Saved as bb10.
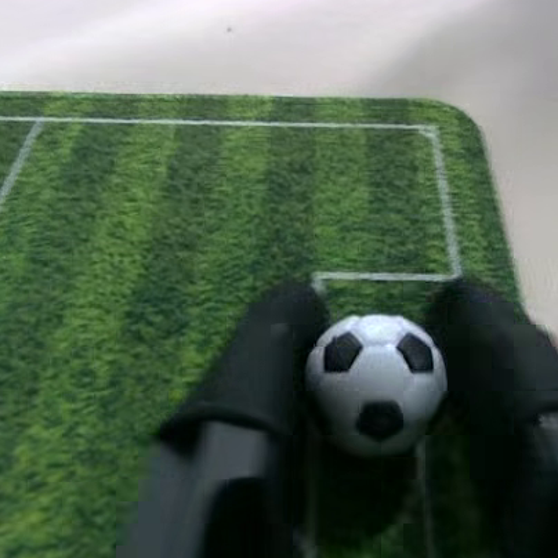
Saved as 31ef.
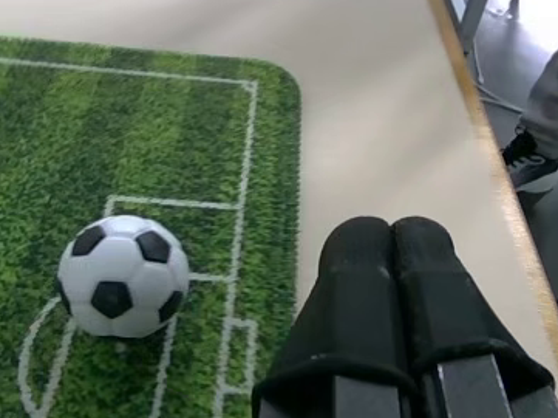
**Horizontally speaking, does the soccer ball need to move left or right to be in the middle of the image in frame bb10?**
Left

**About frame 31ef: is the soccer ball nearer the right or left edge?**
Left

